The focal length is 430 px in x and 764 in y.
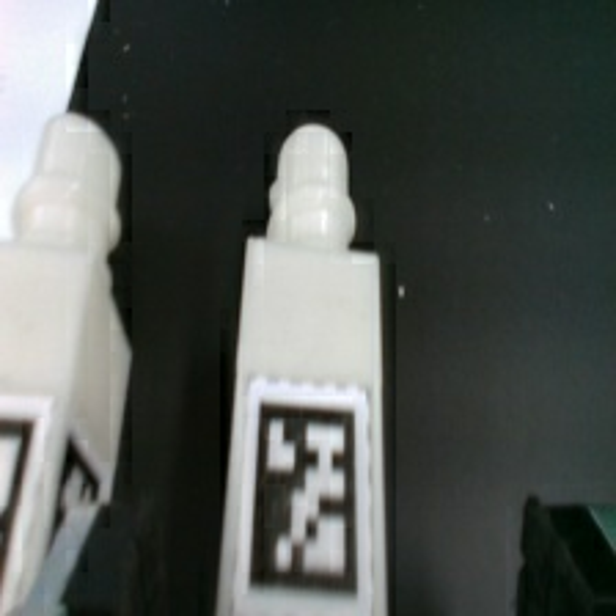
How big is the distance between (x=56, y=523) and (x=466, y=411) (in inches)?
3.92

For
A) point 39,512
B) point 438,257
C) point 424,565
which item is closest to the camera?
point 39,512

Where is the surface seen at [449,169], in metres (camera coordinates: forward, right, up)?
(0.146, 0.046, 0.025)

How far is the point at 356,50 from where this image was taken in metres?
0.158

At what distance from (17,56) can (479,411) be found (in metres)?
0.160

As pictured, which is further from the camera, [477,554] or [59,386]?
[477,554]

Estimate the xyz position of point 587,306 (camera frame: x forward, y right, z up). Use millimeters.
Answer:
(135, 85, -1)

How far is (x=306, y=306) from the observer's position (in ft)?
0.312

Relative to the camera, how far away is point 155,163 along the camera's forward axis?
137 mm

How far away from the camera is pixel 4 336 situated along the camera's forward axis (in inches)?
3.36

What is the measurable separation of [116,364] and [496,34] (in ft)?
0.480

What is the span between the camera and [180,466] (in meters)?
0.111

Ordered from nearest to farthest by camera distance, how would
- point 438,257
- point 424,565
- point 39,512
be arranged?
point 39,512, point 424,565, point 438,257

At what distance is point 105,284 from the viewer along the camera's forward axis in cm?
9.9

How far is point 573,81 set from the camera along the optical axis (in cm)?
16.1

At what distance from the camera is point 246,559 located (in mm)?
77

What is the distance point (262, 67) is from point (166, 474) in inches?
3.33

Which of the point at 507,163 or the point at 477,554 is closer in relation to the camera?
the point at 477,554

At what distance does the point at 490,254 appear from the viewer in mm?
138

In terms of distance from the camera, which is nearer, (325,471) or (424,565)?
(325,471)

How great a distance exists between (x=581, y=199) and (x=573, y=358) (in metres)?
0.036

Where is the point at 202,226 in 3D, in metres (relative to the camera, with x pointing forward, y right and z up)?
(0.132, -0.034, 0.013)
